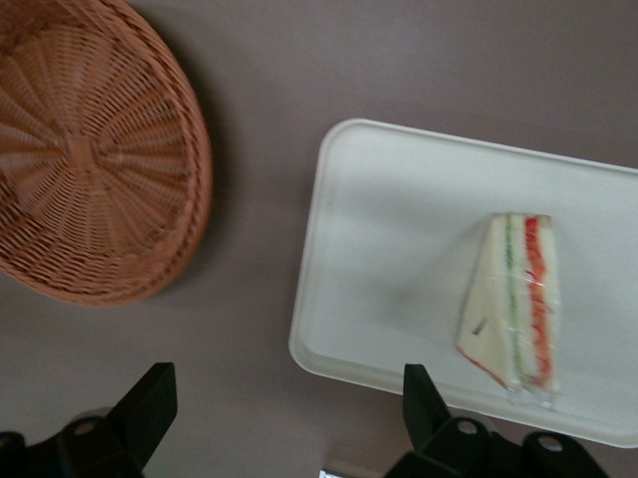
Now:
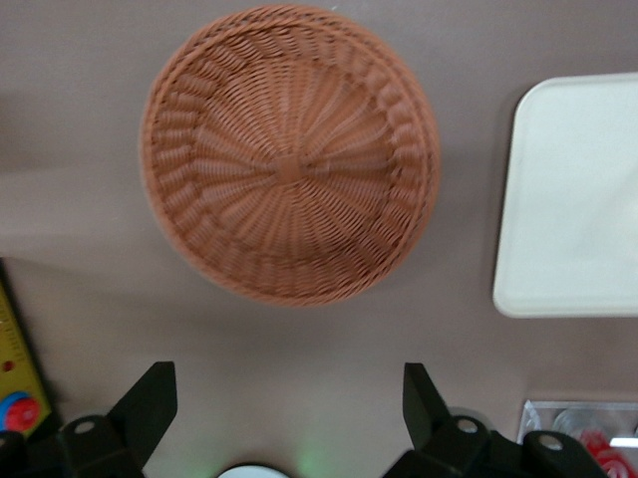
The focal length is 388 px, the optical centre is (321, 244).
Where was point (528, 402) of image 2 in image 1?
[323, 472]
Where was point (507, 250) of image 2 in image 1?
[309, 297]
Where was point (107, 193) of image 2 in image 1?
out of view
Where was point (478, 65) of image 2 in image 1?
[287, 86]
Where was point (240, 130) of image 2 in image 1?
[34, 98]
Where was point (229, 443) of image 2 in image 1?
hidden
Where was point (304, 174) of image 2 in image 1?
[96, 161]
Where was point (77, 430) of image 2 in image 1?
on the gripper
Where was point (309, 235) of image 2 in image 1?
[104, 229]
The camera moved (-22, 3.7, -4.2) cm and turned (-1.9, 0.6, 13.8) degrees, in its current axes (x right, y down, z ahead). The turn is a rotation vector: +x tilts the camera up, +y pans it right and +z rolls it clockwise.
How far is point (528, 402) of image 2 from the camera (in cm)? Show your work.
Match in image 1: (323, 472)
Lens distortion: small
With the camera's turn undone = (323, 472) rotated by (1.9, -0.6, -13.8) degrees = (371, 449)
Disparity in x = 371 − 528 = -157 px
Pixels from centre = 371 − 321 = 50 px
Depth = (focal length × move right − pixels from centre × move ahead) ÷ disparity = (388 × (-22) − 50 × (-4.2)) ÷ (-157) = (-8536 − (-210)) ÷ (-157) = -8326 ÷ (-157) = 53.0 cm
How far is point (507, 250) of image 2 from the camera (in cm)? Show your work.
Match in image 1: (309, 297)
Lens distortion: small
With the camera's turn undone = (309, 297) rotated by (1.9, -0.6, -13.8) degrees = (316, 286)
Disparity in x = 316 − 507 = -191 px
Pixels from centre = 316 − 321 = -5 px
Depth = (focal length × move right − pixels from centre × move ahead) ÷ disparity = (388 × (-22) − (-5) × (-4.2)) ÷ (-191) = (-8536 − 21) ÷ (-191) = -8557 ÷ (-191) = 44.8 cm
